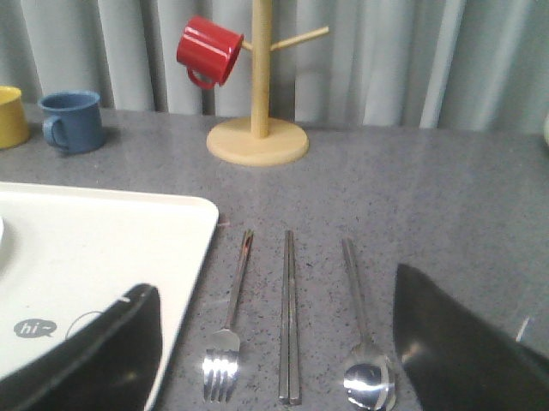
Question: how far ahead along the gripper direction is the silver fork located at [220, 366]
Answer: About 14.1 centimeters along the axis.

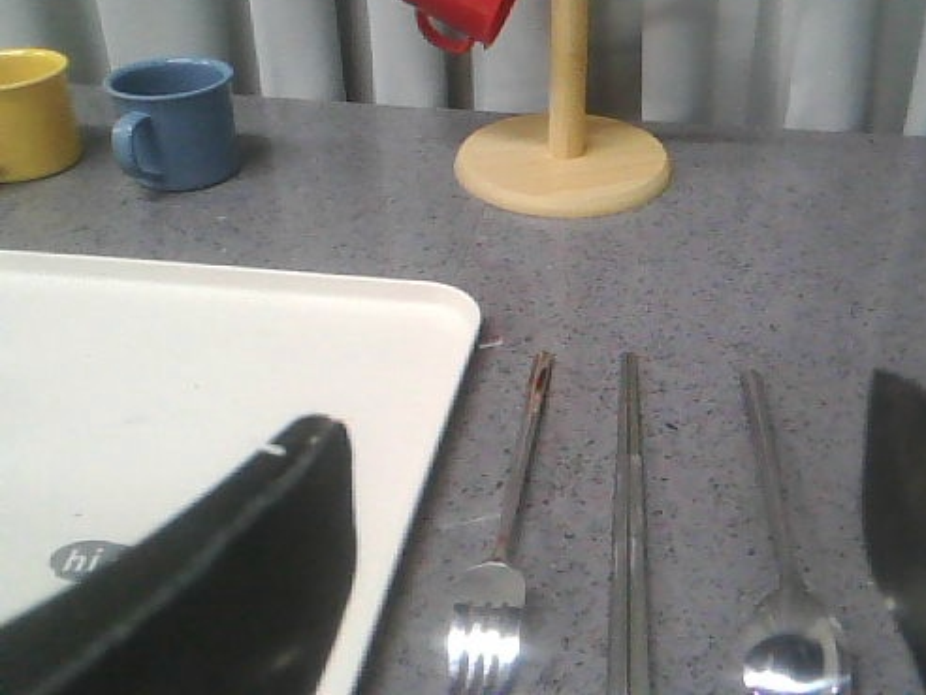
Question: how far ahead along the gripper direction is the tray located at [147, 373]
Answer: About 27.8 centimeters along the axis.

